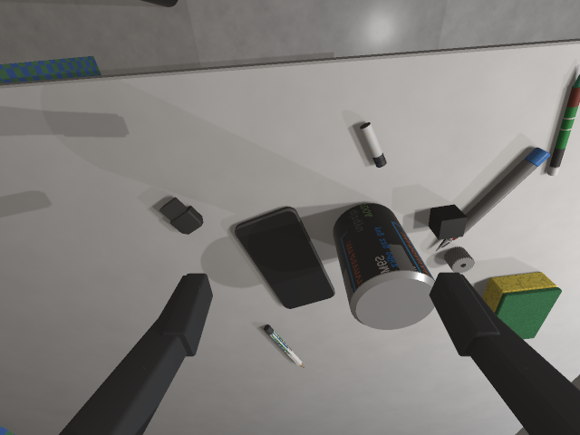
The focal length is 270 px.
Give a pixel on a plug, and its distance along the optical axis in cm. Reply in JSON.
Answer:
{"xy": [182, 216], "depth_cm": 28.7}

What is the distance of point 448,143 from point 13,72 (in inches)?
40.34

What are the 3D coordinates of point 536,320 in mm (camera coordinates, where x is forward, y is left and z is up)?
(362, -333, -139)

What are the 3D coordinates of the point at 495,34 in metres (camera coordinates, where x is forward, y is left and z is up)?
(0.967, -0.743, 0.661)

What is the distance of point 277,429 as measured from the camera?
64.8 cm

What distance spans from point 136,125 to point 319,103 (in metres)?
0.168

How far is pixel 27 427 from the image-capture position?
24.62 inches

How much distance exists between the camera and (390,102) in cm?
23.7

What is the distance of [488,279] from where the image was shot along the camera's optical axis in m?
0.365

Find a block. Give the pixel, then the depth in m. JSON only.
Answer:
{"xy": [447, 222], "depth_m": 0.279}

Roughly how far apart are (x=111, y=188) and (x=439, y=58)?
331 millimetres

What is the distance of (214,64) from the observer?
3.310 feet

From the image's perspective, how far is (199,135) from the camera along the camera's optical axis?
0.251 metres

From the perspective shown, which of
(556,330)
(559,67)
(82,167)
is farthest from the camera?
(556,330)

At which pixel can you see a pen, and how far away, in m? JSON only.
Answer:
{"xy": [565, 129], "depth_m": 0.245}

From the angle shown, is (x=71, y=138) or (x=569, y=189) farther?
(x=569, y=189)

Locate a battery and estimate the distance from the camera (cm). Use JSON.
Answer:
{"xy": [372, 144], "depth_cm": 24.7}

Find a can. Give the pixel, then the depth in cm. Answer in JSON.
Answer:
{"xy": [381, 268], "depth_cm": 21.1}

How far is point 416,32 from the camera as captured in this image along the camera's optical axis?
0.959m

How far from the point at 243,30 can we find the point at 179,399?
1117mm

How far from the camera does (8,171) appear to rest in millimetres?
269

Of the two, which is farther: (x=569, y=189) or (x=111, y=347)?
(x=111, y=347)

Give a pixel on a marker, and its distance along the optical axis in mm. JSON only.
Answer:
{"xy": [502, 189], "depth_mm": 273}
